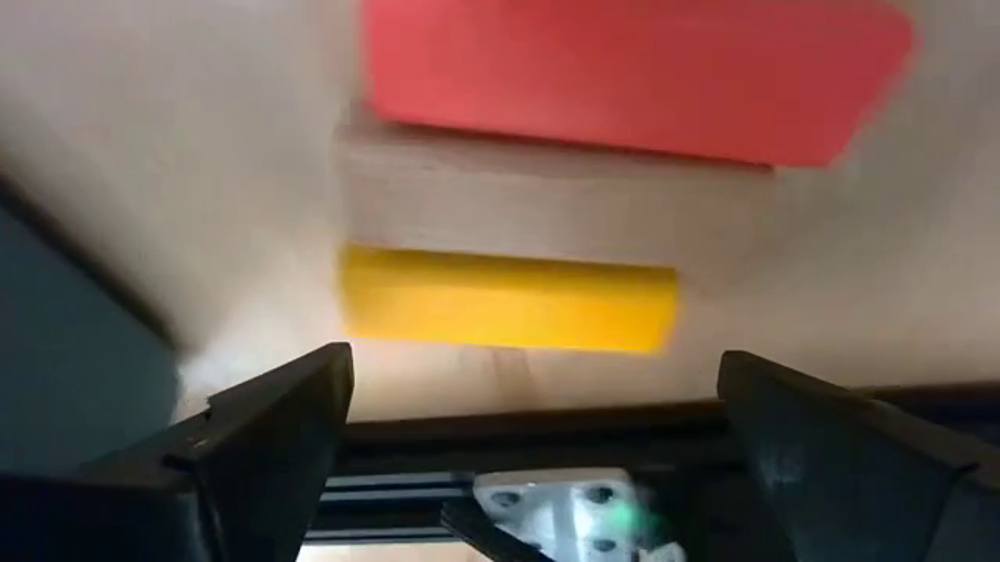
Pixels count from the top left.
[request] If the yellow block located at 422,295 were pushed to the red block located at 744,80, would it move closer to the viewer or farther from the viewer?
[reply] Closer.
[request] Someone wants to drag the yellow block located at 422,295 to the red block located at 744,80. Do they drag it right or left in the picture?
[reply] Right.
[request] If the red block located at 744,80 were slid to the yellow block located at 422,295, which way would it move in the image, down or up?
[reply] Down.
